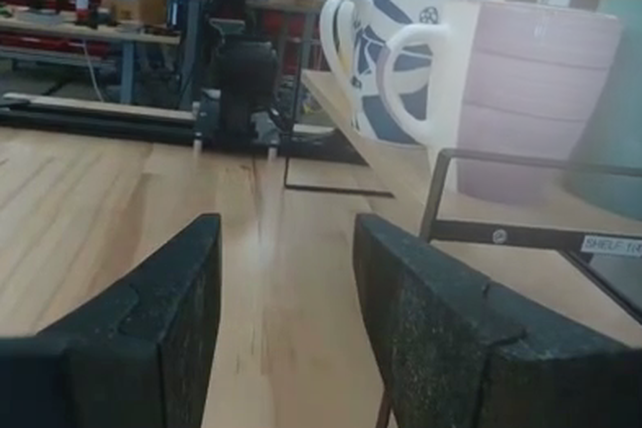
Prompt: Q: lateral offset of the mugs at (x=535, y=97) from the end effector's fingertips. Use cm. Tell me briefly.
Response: Roughly 12.6 centimetres right for the mugs at (x=535, y=97).

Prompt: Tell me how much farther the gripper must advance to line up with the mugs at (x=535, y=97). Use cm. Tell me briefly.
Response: Around 14.9 centimetres to go.

